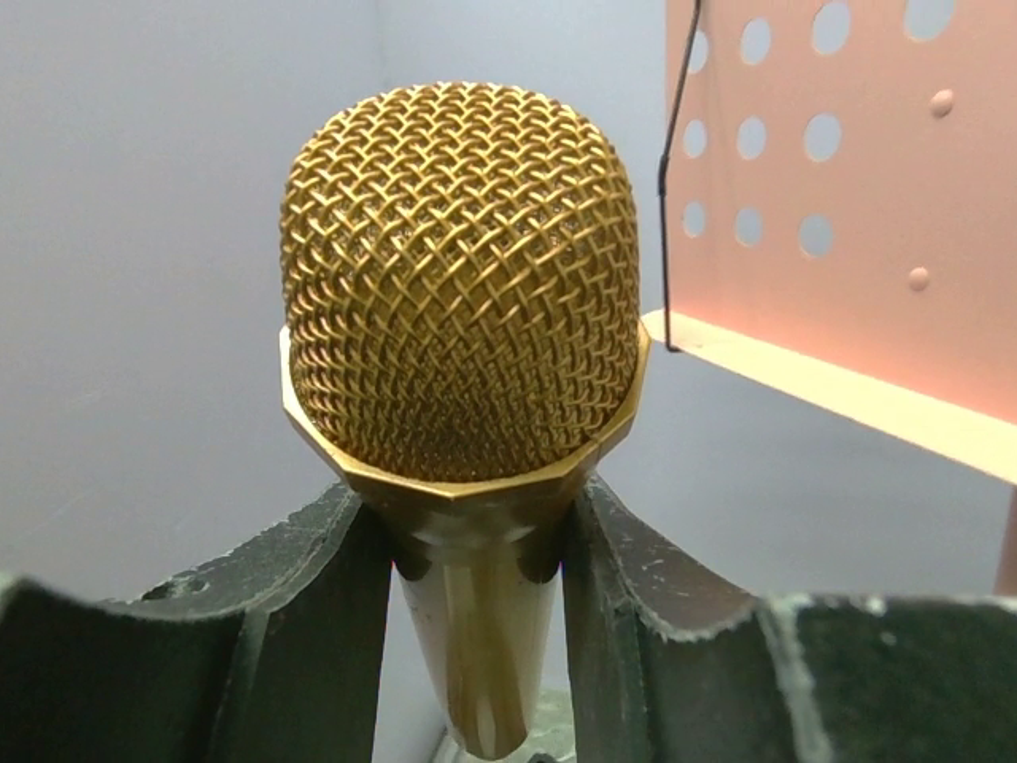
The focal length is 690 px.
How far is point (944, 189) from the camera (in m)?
0.259
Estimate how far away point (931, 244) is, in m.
0.267
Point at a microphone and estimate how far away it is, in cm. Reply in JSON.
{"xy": [466, 340], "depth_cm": 8.1}
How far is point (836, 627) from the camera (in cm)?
3.4
